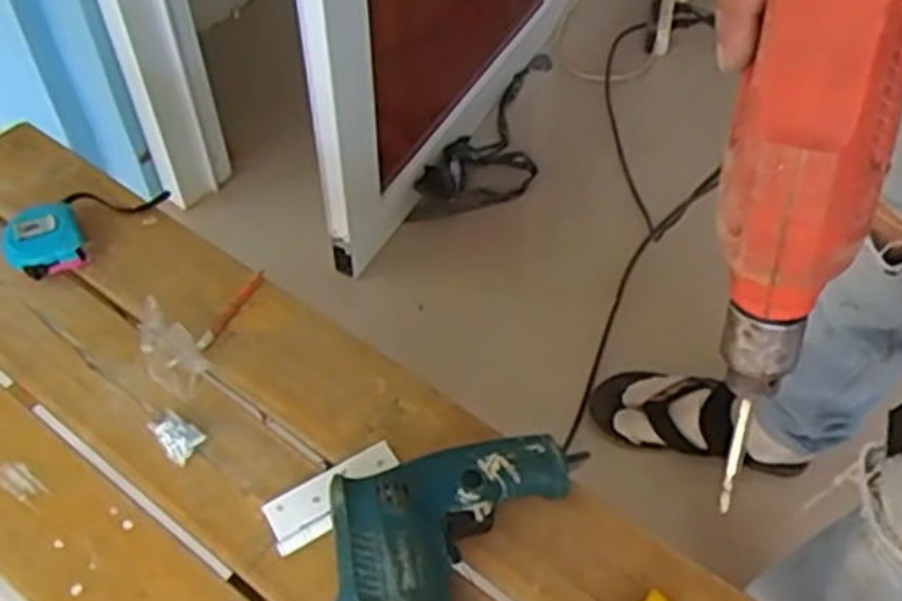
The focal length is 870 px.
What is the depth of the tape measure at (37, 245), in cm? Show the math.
Opposite edges: (1, 254), (81, 228)
True size ≈ 7.6 cm
Apparent size = sqrt((81 - 1)^2 + (254 - 228)^2) = 84 px
Depth = focal length * true size / apparent size = 870 * 7.6 / 84 = 78.7 cm
